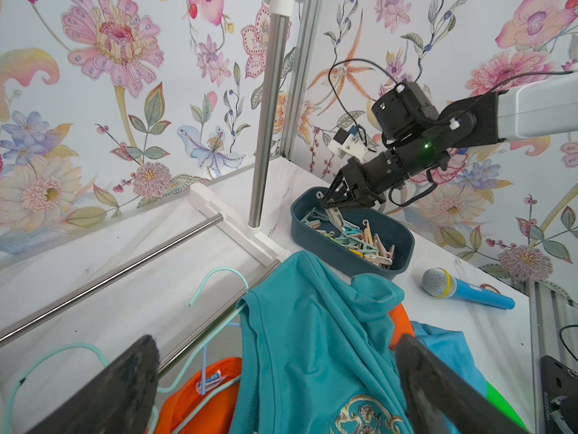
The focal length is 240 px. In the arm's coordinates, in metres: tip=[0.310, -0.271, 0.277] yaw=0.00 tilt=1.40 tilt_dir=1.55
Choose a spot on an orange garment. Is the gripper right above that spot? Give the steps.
Orange garment: at (217, 419)
Where the gripper would land: below the image
Gap right in the image ~ -0.027 m
Gap up in the image ~ 0.019 m
Image right, in the arm's axes = (cos(yaw), sin(yaw)) = (cos(0.00), sin(0.00)) = (1.000, 0.000)
Image up, in the arm's axes = (-sin(yaw), cos(yaw)) = (0.000, 1.000)
Move = gap right * image right + gap up * image up = -0.027 * (1.000, 0.000) + 0.019 * (0.000, 1.000) = (-0.027, 0.019) m
Goal = tip + move = (0.310, -0.271) + (-0.027, 0.019) = (0.283, -0.252) m
Length of the move = sqrt((-0.027)**2 + 0.019**2) = 0.033 m
Lined up (within 0.02 m)? 0.033 >= 0.02, so no
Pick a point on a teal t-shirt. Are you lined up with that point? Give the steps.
Teal t-shirt: at (320, 378)
Where the gripper would land: below the image
Gap right in the image ~ 0.060 m
Gap up in the image ~ 0.046 m
Image right, in the arm's axes = (cos(yaw), sin(yaw)) = (cos(0.00), sin(0.00)) = (1.000, 0.000)
Image up, in the arm's axes = (-sin(yaw), cos(yaw)) = (0.000, 1.000)
Move = gap right * image right + gap up * image up = 0.060 * (1.000, 0.000) + 0.046 * (0.000, 1.000) = (0.060, 0.046) m
Goal = tip + move = (0.310, -0.271) + (0.060, 0.046) = (0.370, -0.225) m
Length of the move = sqrt(0.060**2 + 0.046**2) = 0.076 m
Lined up (within 0.02 m)? 0.076 >= 0.02, so no
